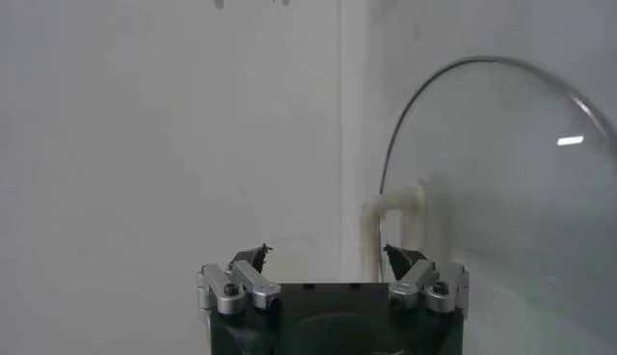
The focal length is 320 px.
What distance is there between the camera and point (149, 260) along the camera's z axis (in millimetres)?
545

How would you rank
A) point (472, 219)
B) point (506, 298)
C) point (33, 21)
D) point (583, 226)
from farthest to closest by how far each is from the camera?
point (33, 21) → point (472, 219) → point (506, 298) → point (583, 226)

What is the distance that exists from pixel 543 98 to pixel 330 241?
0.487 meters

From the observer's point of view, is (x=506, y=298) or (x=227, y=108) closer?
(x=506, y=298)

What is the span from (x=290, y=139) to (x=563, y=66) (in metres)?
0.466

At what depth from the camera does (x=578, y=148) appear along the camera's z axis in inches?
6.02

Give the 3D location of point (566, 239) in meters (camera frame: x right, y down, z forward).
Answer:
(0.129, 0.031, 0.158)

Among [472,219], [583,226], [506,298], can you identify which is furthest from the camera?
[472,219]

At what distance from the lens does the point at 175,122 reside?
549 millimetres

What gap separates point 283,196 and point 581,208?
1.581 feet

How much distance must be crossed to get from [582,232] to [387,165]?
0.234m

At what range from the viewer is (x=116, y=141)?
1.732ft

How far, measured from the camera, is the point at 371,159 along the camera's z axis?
42.7cm

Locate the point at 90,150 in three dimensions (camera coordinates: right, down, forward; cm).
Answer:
(-36.4, -4.8, 52.0)

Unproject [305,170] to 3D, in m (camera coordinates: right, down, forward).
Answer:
(-0.009, -0.016, 0.605)

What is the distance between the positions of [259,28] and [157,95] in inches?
8.56

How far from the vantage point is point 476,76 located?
22.5 cm

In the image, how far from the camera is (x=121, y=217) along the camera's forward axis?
1.750 ft

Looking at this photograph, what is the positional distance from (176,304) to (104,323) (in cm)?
11.8

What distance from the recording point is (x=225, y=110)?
22.33 inches

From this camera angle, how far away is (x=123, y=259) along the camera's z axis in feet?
1.758

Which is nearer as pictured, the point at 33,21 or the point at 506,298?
the point at 506,298

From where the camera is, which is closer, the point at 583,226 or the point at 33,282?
the point at 583,226
